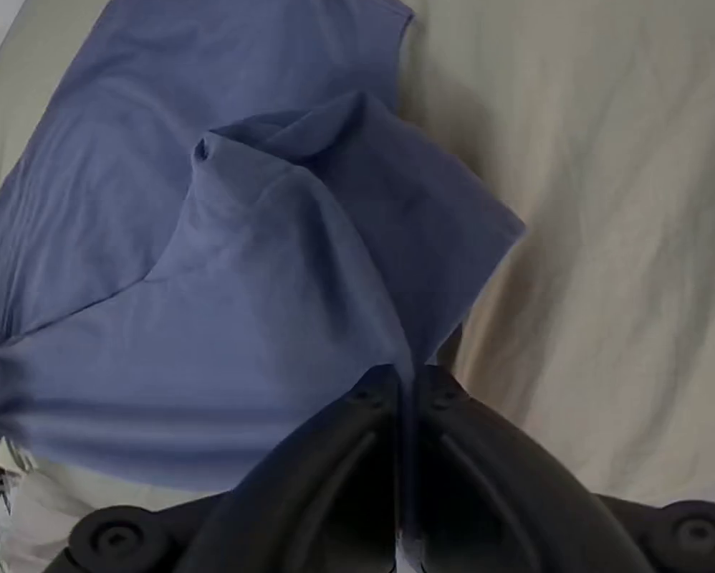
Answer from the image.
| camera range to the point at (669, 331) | 115mm. |
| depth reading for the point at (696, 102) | 102mm. |
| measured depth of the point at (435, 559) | 95mm. |
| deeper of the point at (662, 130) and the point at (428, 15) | The point at (428, 15). |
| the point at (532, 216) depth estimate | 136mm. |
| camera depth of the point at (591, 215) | 126mm. |
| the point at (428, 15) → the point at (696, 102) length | 122mm. |
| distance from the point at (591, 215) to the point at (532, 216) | 22mm. |
